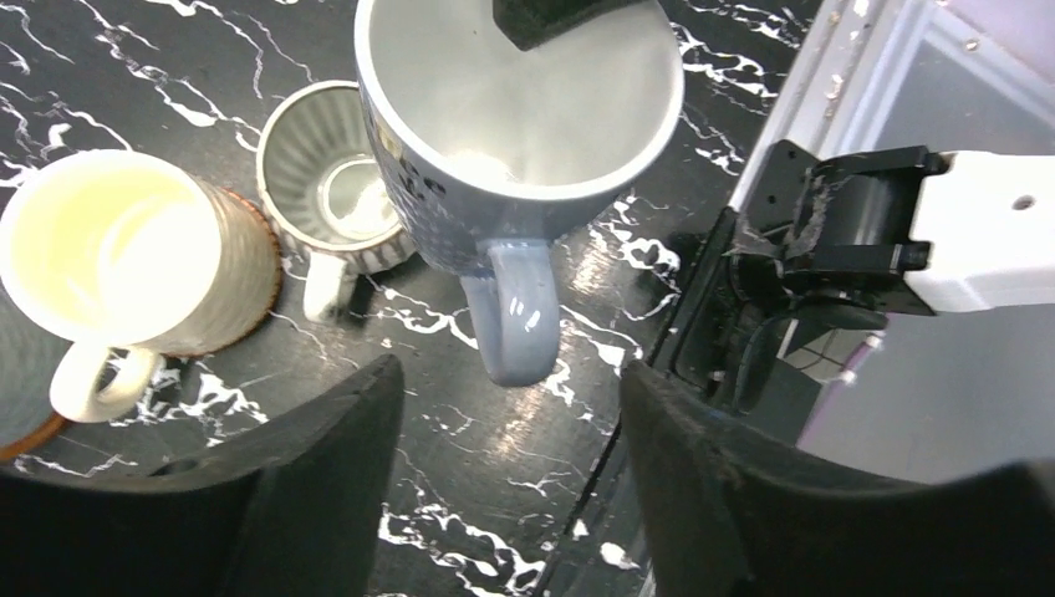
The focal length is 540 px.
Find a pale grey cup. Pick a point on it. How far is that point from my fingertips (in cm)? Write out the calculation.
Where the fingertips would meet: pixel (509, 368), depth: about 14.9 cm
Pale grey cup: pixel (327, 205), depth: about 33.6 cm
Ahead = object depth - fingertip depth = 33.6 - 14.9 = 18.7 cm
Right of the fingertips: about -11.7 cm
Down from the fingertips: about -7.9 cm
Straight-line distance = sqrt(ahead^2 + right^2 + down^2) = sqrt(18.7^2 + (-11.7)^2 + (-7.9)^2) = 23.4 cm
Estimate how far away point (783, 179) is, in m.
0.401
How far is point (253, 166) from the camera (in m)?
0.342
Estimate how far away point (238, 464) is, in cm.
7.5
